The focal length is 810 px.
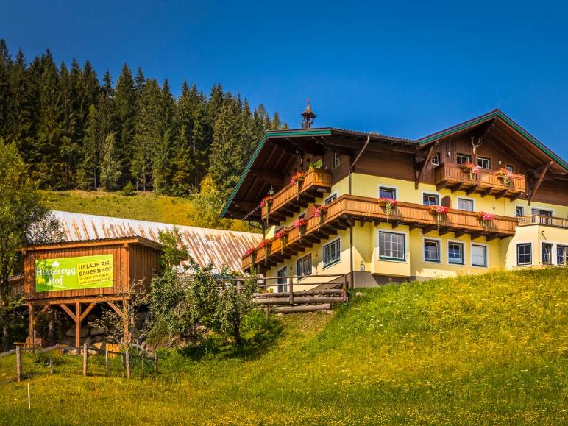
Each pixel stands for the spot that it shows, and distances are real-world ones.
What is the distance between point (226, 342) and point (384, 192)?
14.9 metres

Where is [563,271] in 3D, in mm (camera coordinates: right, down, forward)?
(14121, 2932, 40785)

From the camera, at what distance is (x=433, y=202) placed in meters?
50.8

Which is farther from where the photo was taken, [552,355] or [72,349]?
[72,349]

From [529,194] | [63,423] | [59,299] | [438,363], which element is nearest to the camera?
[63,423]

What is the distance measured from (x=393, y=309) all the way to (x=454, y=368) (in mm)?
8261

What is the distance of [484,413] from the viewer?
79.4ft

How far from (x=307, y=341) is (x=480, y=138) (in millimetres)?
20831

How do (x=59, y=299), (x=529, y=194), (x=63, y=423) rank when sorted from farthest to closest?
(x=529, y=194)
(x=59, y=299)
(x=63, y=423)

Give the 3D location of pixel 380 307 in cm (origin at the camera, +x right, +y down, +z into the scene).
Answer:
(462, 457, 3912)

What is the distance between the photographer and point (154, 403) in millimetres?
29096

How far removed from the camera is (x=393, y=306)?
38767mm

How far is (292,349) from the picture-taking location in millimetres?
37469

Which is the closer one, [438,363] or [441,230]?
[438,363]

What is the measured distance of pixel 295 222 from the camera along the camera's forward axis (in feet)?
167

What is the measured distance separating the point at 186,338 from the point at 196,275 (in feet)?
13.2

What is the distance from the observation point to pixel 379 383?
29.7 metres

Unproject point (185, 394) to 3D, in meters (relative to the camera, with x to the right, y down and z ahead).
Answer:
(-3.75, 6.94, 31.19)

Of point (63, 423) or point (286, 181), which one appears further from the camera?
point (286, 181)

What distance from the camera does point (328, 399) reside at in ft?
93.5

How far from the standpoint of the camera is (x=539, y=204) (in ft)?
178

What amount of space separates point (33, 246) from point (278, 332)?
14812 mm

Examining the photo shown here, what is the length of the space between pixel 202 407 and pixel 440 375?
340 inches
